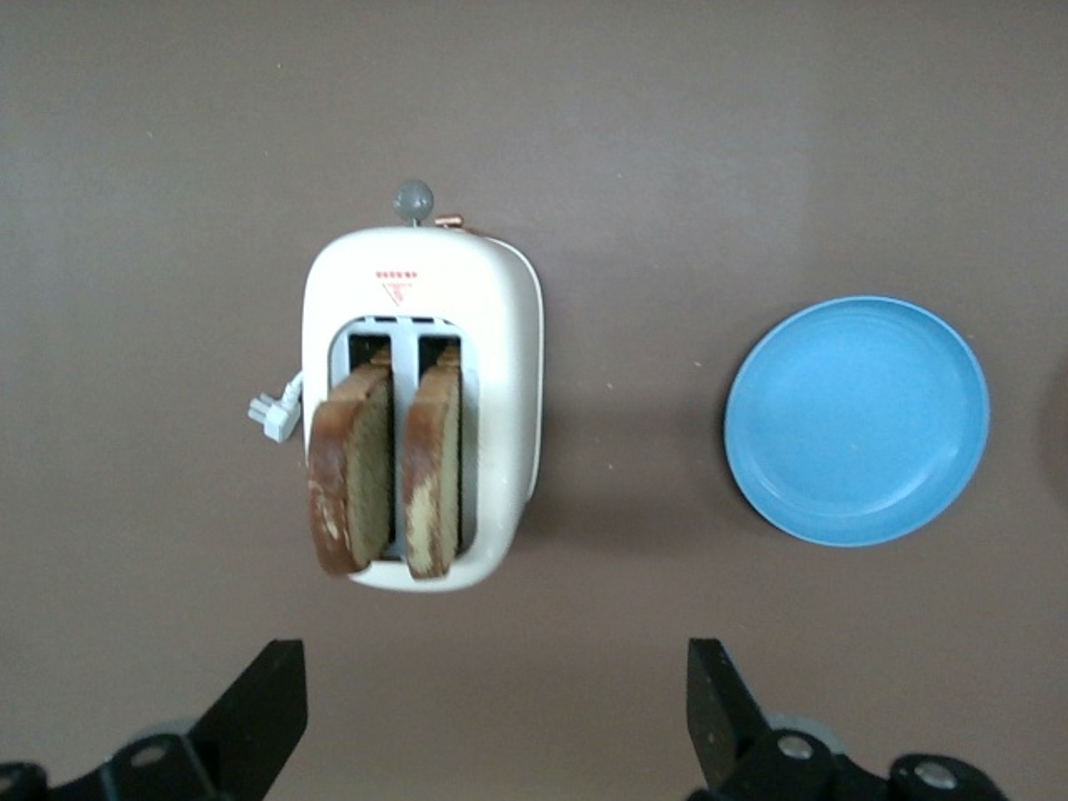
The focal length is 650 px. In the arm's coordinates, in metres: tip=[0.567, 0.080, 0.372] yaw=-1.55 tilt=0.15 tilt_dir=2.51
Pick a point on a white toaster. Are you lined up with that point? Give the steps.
White toaster: pixel (503, 334)
Spot straight below the gripper: (569, 387)
Offset right in the image: about -0.030 m
Offset up in the image: about 0.059 m
Image right, in the arm's axes = (cos(yaw), sin(yaw)) = (cos(-1.55), sin(-1.55)) = (0.021, -1.000)
Image up, in the arm's axes = (-sin(yaw), cos(yaw)) = (1.000, 0.021)
Move = offset right * image right + offset up * image up = -0.030 * (0.021, -1.000) + 0.059 * (1.000, 0.021) = (0.058, 0.031) m
New position = tip + move = (0.567, 0.080) + (0.058, 0.031) = (0.625, 0.111) m
Length of the move = sqrt(0.058^2 + 0.031^2) = 0.066 m
Lined up (within 0.02 m)? 0.066 >= 0.02, so no
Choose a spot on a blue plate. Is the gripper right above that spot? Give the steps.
Blue plate: pixel (855, 423)
Spot straight below the gripper: (569, 387)
Offset right in the image: about 0.227 m
Offset up in the image: about -0.028 m
Image right, in the arm's axes = (cos(yaw), sin(yaw)) = (cos(-1.55), sin(-1.55)) = (0.021, -1.000)
Image up, in the arm's axes = (-sin(yaw), cos(yaw)) = (1.000, 0.021)
Move = offset right * image right + offset up * image up = 0.227 * (0.021, -1.000) + (-0.028) * (1.000, 0.021) = (-0.023, -0.228) m
New position = tip + move = (0.567, 0.080) + (-0.023, -0.228) = (0.544, -0.148) m
Length of the move = sqrt((-0.023)^2 + (-0.228)^2) = 0.229 m
Lined up (within 0.02 m)? 0.229 >= 0.02, so no
